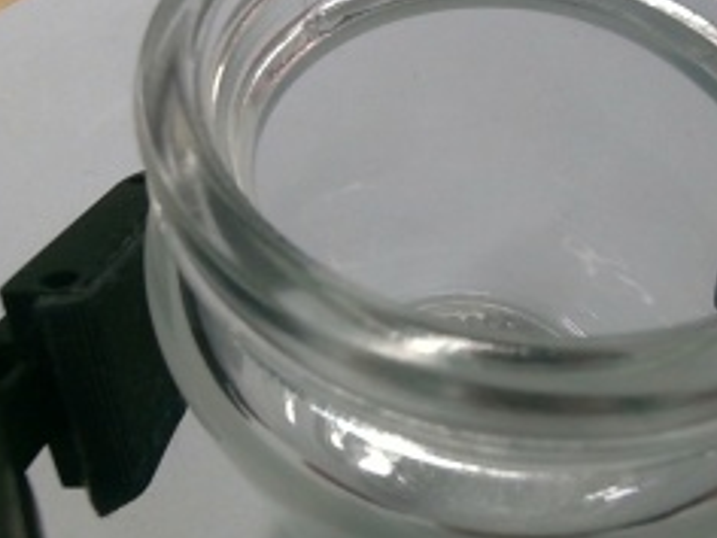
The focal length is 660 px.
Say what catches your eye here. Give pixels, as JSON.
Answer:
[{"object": "clear glass jar", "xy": [542, 214]}]

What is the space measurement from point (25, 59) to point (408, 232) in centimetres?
14.6

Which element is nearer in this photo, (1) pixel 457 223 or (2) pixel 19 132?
(1) pixel 457 223

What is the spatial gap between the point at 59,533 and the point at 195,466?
29mm

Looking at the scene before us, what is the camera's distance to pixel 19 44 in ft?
0.775

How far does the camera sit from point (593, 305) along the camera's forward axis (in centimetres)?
15.9

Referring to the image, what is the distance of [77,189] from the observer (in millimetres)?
196

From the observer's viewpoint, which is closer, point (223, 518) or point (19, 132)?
point (223, 518)

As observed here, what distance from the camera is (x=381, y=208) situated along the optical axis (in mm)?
184

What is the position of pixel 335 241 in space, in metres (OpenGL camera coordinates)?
(-0.006, 0.007, -0.180)

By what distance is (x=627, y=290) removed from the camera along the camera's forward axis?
16.1cm

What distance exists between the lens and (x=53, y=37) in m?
0.237

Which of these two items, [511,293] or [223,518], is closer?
[223,518]

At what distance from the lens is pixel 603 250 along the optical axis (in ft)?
0.553

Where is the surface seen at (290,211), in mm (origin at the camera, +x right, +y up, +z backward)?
(-18, 16, -185)

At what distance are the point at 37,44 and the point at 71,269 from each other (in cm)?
19.0

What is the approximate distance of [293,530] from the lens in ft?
0.442

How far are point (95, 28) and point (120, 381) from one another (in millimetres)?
195
